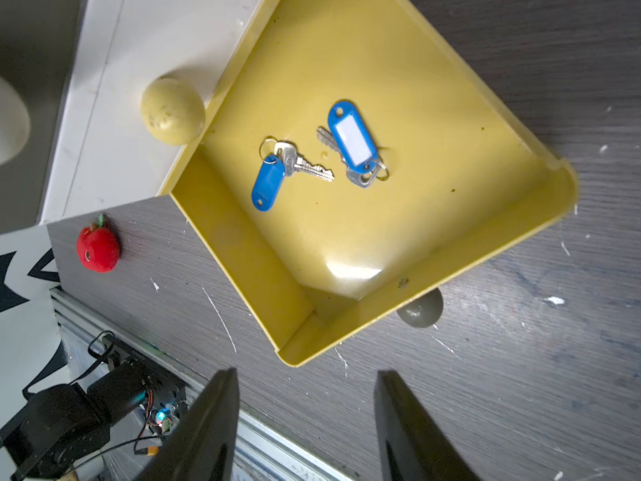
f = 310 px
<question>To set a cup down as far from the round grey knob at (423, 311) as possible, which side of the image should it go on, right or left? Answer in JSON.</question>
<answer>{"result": "left"}</answer>
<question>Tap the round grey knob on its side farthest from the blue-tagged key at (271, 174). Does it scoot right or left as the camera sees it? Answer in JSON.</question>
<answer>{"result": "left"}</answer>
